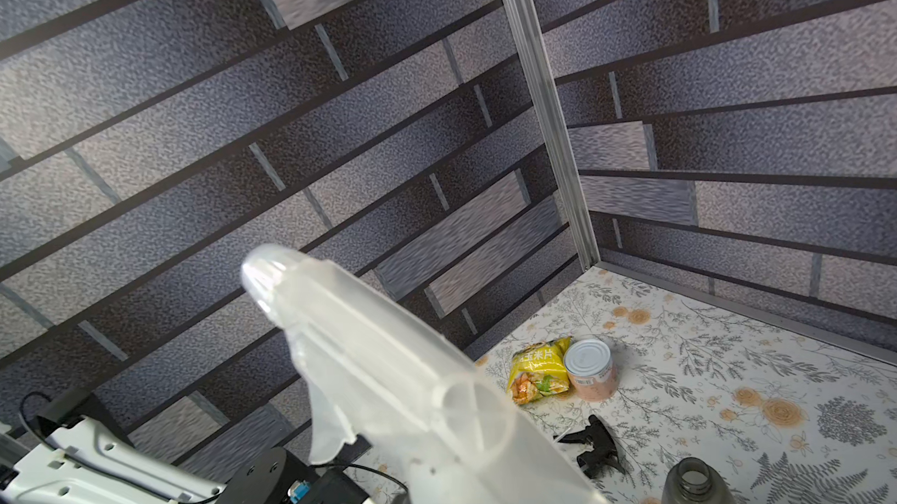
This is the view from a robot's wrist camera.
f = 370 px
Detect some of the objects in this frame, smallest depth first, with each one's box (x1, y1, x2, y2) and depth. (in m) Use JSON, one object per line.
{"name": "black spray nozzle", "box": [554, 415, 626, 478], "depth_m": 0.509}
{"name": "pink jar", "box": [564, 338, 618, 402], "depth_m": 0.578}
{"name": "yellow snack bag", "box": [507, 336, 572, 405], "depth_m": 0.633}

